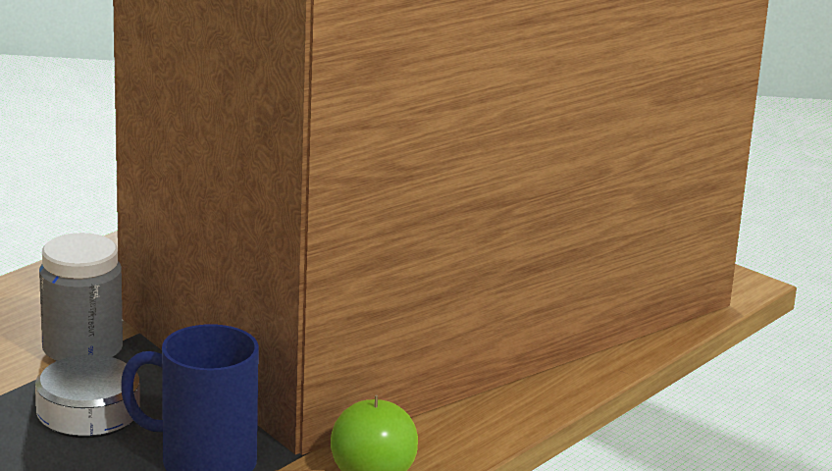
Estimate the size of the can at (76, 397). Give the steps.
Physical size ≈ 7.0 cm
Edges: (36, 402), (121, 392)
Size in pixels = √((121 − 36)² + (402 − 392)²) = 86 px
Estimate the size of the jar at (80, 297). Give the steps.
Physical size ≈ 10.6 cm
Edges: (79, 232), (82, 354)
Size in pixels = √((82 − 79)² + (354 − 232)²) = 122 px
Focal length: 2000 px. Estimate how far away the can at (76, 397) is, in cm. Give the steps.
Distance from the camera = focal length × physical size / size in pixels = 2000 × 7.0 / 86 = 162.8 cm
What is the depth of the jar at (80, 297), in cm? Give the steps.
Distance from the camera = focal length × physical size / size in pixels = 2000 × 10.6 / 122 = 173.8 cm
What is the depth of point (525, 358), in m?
1.75
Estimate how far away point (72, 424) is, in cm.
162.0
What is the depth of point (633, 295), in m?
1.80
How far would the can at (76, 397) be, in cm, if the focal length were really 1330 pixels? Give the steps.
Distance from the camera = focal length × physical size / size in pixels = 1330 × 7.0 / 86 = 108.3 cm
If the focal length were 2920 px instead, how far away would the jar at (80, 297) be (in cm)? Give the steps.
Distance from the camera = focal length × physical size / size in pixels = 2920 × 10.6 / 122 = 253.7 cm
